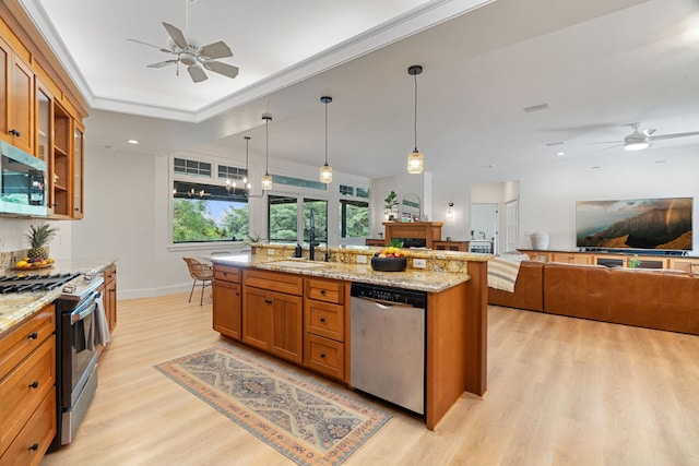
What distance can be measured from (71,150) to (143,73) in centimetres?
108

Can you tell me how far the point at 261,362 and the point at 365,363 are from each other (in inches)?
46.3

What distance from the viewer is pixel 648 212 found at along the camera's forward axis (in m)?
6.89

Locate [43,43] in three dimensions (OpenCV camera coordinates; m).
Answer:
(-2.19, -1.36, 2.35)

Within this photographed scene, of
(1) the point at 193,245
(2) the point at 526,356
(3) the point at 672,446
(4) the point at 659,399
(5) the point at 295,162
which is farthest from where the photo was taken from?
(5) the point at 295,162

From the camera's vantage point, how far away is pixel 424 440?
6.50 feet

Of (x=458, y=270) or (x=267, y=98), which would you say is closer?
(x=458, y=270)

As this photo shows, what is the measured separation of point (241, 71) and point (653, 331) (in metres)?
5.72

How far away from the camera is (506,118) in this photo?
4773 mm

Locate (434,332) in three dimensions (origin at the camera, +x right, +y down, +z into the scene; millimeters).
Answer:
(532, 624, 2061)

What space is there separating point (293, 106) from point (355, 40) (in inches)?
49.5

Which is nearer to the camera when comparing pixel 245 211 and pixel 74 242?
pixel 74 242

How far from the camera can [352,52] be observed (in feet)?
8.20

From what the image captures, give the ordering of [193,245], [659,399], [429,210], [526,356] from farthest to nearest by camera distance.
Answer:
1. [429,210]
2. [193,245]
3. [526,356]
4. [659,399]

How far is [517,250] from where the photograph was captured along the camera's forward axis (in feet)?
26.1

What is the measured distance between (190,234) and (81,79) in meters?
3.56

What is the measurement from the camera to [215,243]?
6551 mm

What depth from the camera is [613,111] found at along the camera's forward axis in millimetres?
4449

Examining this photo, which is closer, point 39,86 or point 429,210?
point 39,86

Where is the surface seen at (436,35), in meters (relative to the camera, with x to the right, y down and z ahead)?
(0.58, -1.33, 2.20)

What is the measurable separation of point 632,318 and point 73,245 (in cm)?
806

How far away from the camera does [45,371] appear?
1.71 meters

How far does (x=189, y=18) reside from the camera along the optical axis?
2604mm
